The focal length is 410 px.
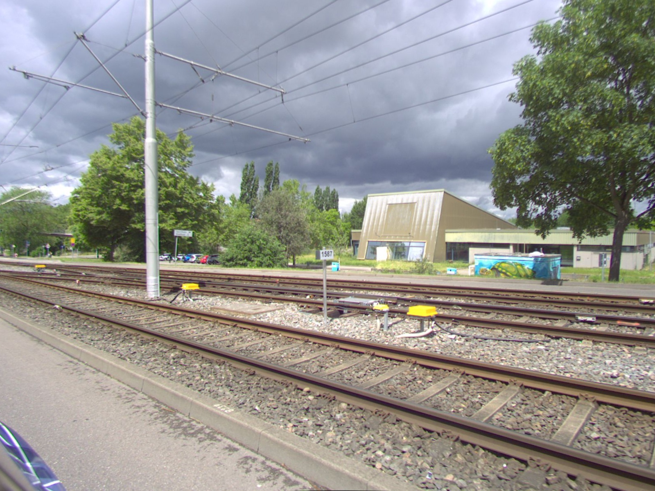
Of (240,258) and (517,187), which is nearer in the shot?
(517,187)

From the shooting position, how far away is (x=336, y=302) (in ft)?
32.5

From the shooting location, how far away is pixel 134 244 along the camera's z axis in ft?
146

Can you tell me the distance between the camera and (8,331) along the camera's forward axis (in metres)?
7.95

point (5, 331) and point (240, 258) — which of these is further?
point (240, 258)

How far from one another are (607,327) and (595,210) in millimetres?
10326

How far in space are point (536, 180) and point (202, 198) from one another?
3683 cm

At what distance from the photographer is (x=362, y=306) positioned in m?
8.71

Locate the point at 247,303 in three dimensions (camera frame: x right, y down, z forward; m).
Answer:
(-1.94, 1.38, 10.07)

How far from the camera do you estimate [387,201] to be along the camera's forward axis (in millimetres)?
61844

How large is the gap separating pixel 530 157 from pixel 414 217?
146ft

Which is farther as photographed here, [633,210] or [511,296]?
[633,210]

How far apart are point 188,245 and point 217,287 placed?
3256 cm

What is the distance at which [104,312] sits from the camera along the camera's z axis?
34.0 ft

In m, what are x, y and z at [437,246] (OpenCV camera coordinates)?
(14.97, 0.16, 54.82)

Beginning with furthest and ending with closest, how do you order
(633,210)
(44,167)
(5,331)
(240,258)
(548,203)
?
(240,258) > (44,167) > (548,203) > (633,210) > (5,331)

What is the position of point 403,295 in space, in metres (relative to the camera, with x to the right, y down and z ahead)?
(2.19, 1.39, 11.65)

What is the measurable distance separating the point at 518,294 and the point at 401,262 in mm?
46123

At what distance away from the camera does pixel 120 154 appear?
4327cm

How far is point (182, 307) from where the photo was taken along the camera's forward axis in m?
10.5

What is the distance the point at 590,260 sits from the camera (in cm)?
4461

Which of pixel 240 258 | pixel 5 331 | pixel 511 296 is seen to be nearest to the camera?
pixel 5 331

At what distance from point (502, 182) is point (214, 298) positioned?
36.9 feet
